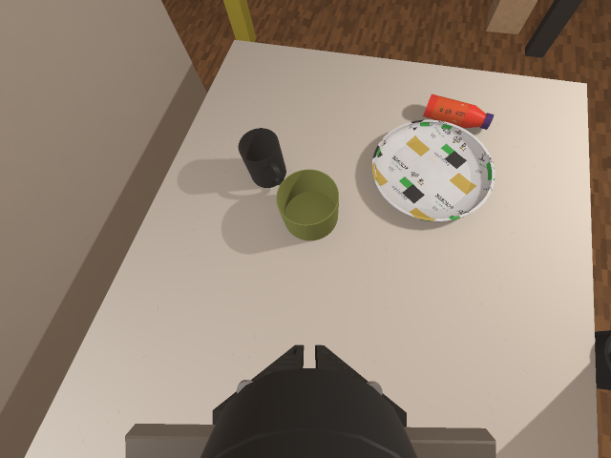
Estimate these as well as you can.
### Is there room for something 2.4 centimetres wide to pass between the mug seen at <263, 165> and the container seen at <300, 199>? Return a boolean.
False

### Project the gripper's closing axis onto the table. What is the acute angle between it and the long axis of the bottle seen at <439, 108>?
24°

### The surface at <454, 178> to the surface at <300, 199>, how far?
30.3 centimetres

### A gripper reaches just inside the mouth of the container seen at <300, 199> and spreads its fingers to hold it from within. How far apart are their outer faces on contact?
10.5 centimetres

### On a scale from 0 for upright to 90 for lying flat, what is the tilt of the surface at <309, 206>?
90°

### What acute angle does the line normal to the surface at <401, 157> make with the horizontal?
90°

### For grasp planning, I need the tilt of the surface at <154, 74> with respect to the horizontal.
90°

